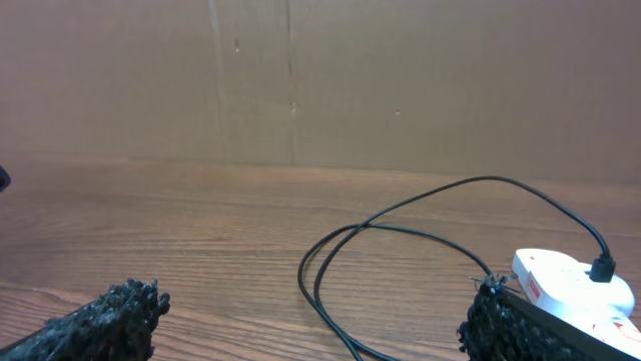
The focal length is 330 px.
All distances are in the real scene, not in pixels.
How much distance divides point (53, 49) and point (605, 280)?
3.045 ft

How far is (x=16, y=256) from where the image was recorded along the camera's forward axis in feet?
1.36

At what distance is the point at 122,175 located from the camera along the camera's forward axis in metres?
0.63

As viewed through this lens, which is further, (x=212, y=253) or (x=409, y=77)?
(x=409, y=77)

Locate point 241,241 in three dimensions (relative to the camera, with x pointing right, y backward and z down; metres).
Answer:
(-0.100, -0.429, 0.082)

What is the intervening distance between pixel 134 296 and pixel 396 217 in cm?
42.2

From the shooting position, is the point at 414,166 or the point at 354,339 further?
the point at 414,166

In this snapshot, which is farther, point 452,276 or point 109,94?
point 109,94

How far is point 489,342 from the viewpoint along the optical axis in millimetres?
86

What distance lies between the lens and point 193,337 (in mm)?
297

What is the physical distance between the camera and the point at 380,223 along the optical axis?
1.510ft

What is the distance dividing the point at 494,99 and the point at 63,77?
33.11 inches

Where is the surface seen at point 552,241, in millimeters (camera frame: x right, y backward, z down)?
(300, -411, 79)

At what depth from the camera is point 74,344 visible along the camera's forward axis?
6.3cm

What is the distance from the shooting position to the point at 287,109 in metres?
0.61

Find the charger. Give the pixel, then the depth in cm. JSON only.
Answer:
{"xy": [602, 269], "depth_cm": 26.3}

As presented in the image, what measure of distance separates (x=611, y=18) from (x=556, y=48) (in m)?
0.07

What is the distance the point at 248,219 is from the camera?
0.48 m
